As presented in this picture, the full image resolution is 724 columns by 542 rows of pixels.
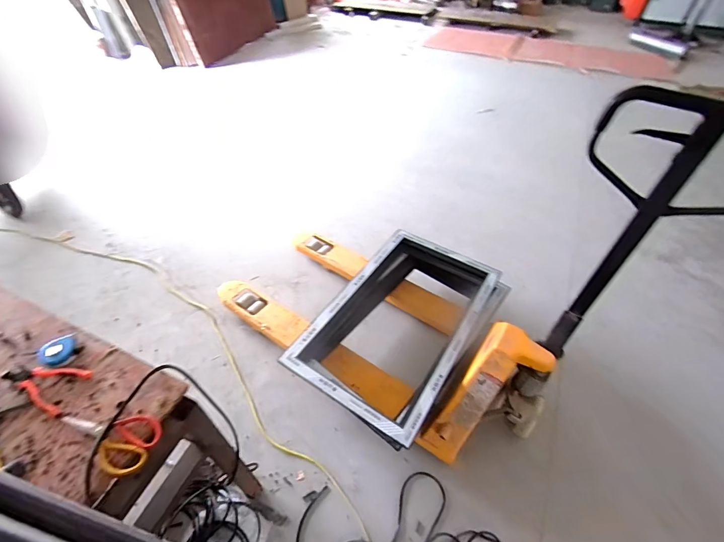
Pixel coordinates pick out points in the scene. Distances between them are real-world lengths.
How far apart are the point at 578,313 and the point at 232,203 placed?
2156mm

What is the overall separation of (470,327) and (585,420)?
781 mm

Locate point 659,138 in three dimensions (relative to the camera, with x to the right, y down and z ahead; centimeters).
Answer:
(66.7, -29.7, 78.9)

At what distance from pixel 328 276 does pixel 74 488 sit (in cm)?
140.8

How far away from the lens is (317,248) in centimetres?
210.2

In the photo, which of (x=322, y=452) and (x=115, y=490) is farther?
(x=322, y=452)

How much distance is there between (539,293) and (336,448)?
3.867 feet

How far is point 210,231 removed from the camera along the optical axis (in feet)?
7.31

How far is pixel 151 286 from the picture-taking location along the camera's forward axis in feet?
6.22

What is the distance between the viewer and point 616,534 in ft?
4.69

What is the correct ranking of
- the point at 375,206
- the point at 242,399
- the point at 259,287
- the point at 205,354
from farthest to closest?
1. the point at 375,206
2. the point at 259,287
3. the point at 205,354
4. the point at 242,399

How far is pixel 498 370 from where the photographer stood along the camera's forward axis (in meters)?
1.20

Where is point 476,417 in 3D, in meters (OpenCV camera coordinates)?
(0.404, 0.516, 1.242)

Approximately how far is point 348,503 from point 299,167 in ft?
6.98

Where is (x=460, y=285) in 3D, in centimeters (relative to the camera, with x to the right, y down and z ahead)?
(48.8, 7.1, 173.7)

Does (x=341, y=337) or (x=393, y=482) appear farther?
(x=341, y=337)

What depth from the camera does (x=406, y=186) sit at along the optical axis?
8.010ft

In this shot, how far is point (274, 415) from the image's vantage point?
4.874ft

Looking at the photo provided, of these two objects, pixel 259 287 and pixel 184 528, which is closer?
pixel 184 528

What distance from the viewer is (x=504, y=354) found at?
1180mm

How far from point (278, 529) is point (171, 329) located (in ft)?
3.42

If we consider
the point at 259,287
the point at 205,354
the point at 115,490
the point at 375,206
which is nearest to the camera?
the point at 115,490

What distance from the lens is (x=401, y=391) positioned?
1499 mm
